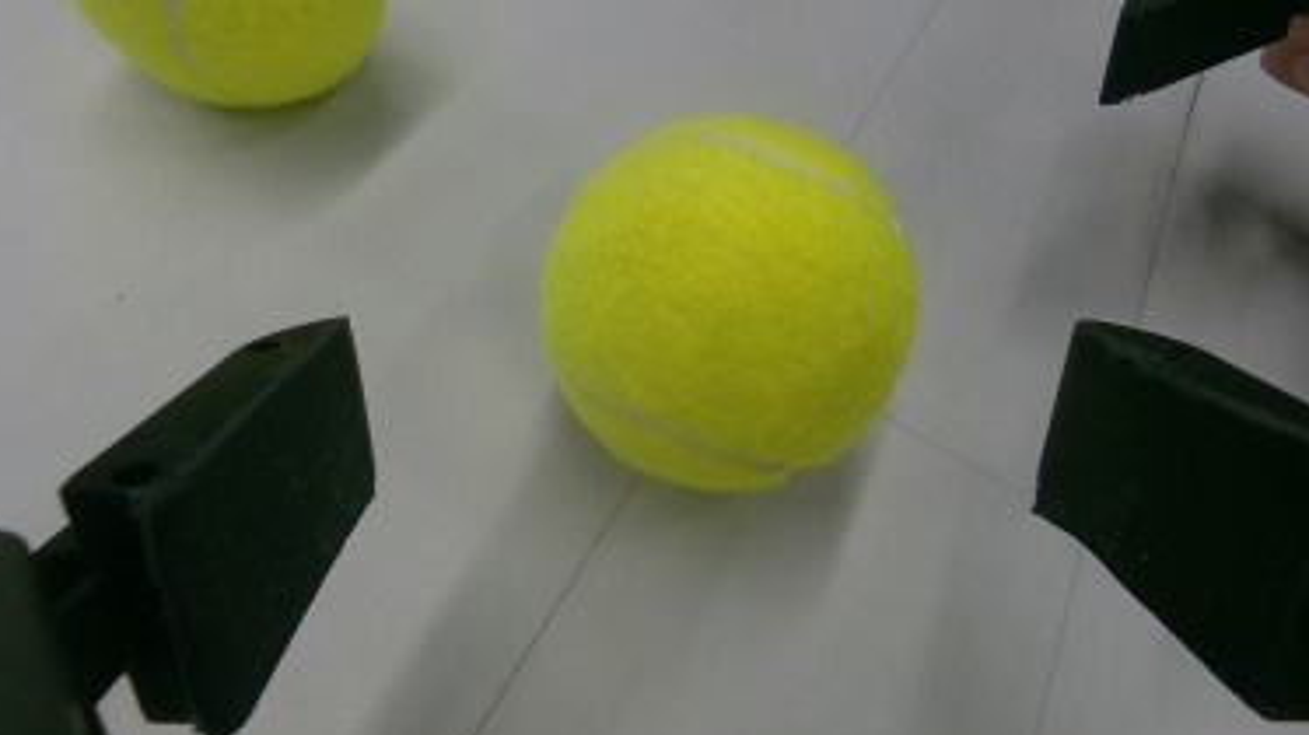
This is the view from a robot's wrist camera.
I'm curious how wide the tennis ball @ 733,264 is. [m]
0.061 meters.
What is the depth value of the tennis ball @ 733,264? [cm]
11.0 centimeters.
